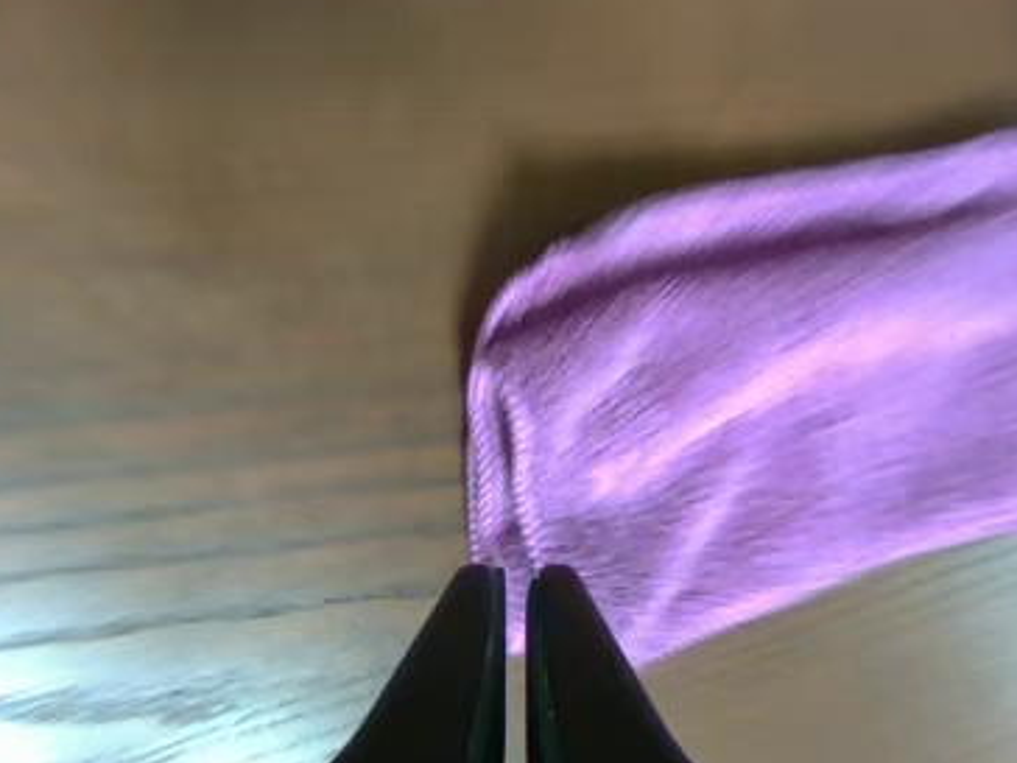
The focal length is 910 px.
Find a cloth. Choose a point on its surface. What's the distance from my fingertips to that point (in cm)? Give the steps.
Where the fingertips would meet: at (501, 610), depth ≈ 9.5 cm
Cloth: at (853, 367), depth ≈ 24.4 cm
Ahead = object depth - fingertip depth = 24.4 - 9.5 = 14.9 cm
Right of the fingertips ≈ 9.3 cm
Down from the fingertips ≈ -1.3 cm
Straight-line distance = sqrt(ahead^2 + right^2 + down^2) = sqrt(14.9^2 + 9.3^2 + (-1.3)^2) = 17.6 cm
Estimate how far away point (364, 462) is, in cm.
21.1
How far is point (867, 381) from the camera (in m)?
0.247
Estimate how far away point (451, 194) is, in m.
0.214
